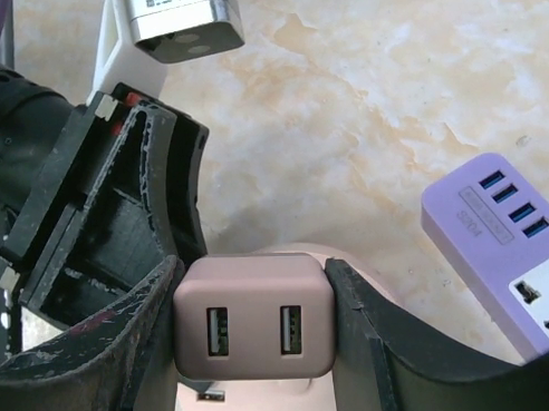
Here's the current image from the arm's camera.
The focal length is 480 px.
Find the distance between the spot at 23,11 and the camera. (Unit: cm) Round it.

~47 centimeters

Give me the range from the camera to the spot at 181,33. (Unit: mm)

~196 millimeters

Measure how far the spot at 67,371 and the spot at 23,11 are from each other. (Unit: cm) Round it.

~51 centimeters

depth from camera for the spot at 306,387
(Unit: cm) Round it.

~23 centimeters

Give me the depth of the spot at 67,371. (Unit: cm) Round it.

~6 centimeters

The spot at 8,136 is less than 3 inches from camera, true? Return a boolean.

false

